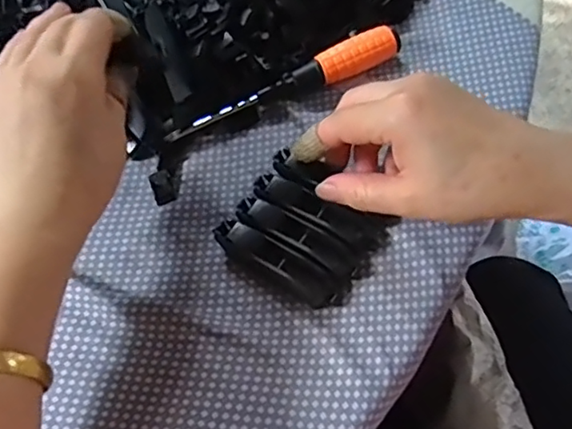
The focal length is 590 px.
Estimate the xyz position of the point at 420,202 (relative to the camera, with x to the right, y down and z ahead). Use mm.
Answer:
(64, -6, 283)

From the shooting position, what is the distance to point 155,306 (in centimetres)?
31.8

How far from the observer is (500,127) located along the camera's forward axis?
0.901ft

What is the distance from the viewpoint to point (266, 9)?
0.38m

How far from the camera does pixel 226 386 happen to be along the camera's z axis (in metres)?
0.30

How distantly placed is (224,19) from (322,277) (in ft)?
0.57

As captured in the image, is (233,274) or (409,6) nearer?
(233,274)

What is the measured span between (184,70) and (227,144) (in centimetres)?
5.2

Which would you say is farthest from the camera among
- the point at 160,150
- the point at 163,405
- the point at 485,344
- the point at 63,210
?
the point at 485,344

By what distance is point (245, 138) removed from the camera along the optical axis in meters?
0.37

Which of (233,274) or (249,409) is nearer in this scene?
(249,409)

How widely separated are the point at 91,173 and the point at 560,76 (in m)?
1.36

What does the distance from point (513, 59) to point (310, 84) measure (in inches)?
5.30

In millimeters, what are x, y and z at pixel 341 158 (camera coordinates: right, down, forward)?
(32, -32, 340)

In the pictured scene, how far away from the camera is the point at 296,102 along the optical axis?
14.75 inches

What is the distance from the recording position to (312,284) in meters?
0.32

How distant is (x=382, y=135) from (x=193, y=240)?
12.5 cm

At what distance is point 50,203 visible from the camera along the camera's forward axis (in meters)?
0.27

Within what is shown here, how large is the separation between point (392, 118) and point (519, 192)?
0.07 m

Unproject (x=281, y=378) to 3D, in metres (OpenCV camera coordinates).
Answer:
(-0.002, 0.084, 0.304)

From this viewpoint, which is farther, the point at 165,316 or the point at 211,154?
the point at 211,154

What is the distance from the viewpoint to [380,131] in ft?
0.94

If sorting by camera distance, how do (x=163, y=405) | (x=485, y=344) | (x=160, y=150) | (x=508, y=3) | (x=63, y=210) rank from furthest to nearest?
(x=485, y=344) > (x=508, y=3) > (x=160, y=150) > (x=163, y=405) > (x=63, y=210)
